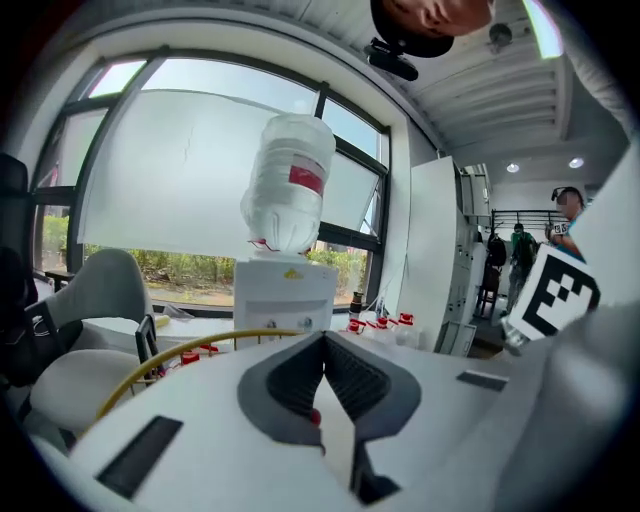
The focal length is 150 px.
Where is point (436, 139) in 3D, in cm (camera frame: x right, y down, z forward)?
(165.6, -163.4, 145.9)

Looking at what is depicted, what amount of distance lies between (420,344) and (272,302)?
1.27m

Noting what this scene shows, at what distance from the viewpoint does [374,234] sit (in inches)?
59.51

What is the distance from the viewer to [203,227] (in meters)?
0.81

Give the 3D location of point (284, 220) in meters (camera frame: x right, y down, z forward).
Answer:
(-0.097, -0.102, 0.421)

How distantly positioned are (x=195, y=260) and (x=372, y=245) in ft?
4.84

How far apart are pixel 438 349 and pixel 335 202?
159.3cm

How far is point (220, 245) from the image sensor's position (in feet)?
2.88

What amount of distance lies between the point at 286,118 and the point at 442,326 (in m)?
1.52

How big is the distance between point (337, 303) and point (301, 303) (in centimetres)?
111.0

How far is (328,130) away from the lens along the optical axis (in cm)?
45.1

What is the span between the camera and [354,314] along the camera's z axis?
1.13m

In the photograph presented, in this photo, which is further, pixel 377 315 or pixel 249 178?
pixel 377 315

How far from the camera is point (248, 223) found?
42.5 cm

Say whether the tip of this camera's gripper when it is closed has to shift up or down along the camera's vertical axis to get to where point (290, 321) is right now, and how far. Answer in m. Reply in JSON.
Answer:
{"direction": "down", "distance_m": 0.128}

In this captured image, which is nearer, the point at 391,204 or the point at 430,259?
the point at 430,259

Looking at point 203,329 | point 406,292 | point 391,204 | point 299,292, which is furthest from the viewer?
point 391,204

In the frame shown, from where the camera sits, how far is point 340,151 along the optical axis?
1.20 meters

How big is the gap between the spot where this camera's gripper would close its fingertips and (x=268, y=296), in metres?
0.28

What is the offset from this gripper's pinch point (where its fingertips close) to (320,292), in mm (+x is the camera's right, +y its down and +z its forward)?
(-1, 55, 326)

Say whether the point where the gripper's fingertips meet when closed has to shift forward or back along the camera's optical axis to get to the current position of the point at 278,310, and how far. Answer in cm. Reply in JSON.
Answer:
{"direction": "forward", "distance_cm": 26.2}

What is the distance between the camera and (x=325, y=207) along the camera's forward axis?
1242 mm

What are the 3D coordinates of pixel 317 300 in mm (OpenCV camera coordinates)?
(-2, 132, 434)

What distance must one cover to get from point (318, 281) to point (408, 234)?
3.816 feet

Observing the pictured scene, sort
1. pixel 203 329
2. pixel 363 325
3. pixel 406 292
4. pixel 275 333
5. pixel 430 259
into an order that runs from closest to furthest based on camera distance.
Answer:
pixel 275 333 → pixel 203 329 → pixel 363 325 → pixel 430 259 → pixel 406 292

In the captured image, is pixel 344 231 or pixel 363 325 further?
pixel 344 231

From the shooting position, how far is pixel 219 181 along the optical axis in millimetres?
825
